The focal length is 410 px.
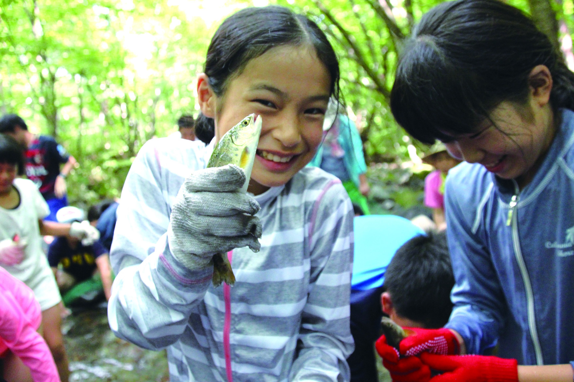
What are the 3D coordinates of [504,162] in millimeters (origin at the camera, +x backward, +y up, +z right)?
(-1481, 101, 785)

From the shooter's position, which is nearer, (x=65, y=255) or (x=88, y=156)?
(x=65, y=255)

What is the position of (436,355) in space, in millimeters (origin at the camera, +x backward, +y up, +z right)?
(-1627, -650, 591)

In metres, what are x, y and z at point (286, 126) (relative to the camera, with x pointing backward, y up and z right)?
(-1.30, 0.20, 0.00)

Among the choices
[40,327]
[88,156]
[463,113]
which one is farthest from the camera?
[88,156]

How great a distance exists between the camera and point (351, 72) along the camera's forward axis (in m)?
9.11

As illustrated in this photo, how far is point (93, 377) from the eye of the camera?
11.9 feet

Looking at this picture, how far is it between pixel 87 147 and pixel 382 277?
379 inches

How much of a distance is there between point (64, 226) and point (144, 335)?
2956 mm

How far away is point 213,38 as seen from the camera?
1.46 m

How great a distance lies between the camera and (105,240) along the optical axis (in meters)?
4.66

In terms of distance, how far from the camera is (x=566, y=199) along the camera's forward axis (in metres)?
1.47

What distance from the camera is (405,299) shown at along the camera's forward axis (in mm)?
2170

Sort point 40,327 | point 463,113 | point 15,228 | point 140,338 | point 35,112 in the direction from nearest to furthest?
point 140,338, point 463,113, point 40,327, point 15,228, point 35,112

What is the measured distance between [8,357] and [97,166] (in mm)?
8288

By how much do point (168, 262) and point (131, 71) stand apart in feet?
27.5

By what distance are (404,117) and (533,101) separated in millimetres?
435

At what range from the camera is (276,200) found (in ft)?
4.80

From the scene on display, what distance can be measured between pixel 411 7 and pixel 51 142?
4550 millimetres

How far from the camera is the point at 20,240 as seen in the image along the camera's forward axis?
2.92 metres

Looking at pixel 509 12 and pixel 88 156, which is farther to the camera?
pixel 88 156

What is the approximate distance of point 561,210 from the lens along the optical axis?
1.48m

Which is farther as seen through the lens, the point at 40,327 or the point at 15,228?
the point at 15,228
